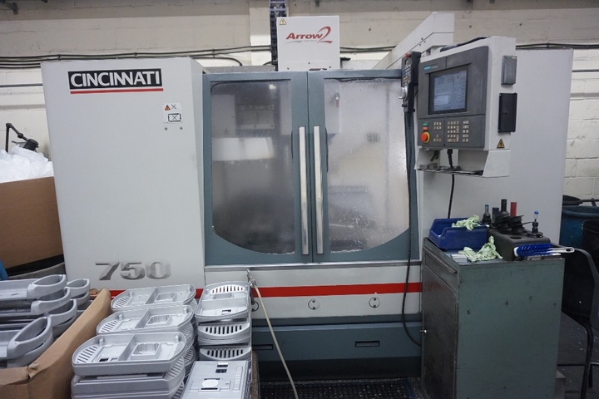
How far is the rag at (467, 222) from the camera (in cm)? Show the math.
Opposite edges: (451, 227), (479, 217)
Physical size ≈ 15.7 cm
Size in the image = √((479 − 451)² + (227 − 217)²) = 30 px
Focal length ≈ 400 px
Depth = focal length × physical size ÷ size in the image = 400 × 15.7 ÷ 30 = 209.3 cm
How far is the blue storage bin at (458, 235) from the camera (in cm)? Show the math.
Opposite edges: (428, 235), (488, 234)
Physical size ≈ 33.2 cm
Size in the image = √((488 − 428)² + (235 − 234)²) = 60 px
Depth = focal length × physical size ÷ size in the image = 400 × 33.2 ÷ 60 = 221.3 cm
